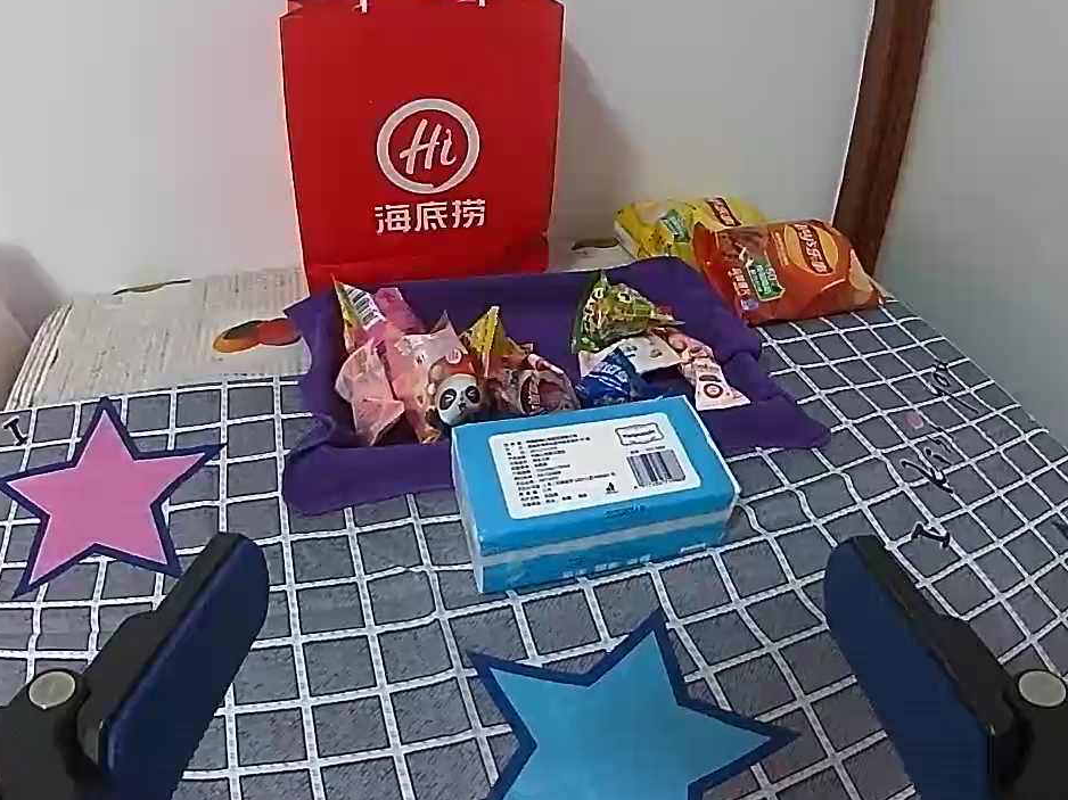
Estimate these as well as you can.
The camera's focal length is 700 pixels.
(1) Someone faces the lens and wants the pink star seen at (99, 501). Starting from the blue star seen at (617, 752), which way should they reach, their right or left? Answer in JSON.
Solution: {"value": "right"}
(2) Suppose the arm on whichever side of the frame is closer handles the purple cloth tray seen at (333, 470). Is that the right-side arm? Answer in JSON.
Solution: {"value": "no"}
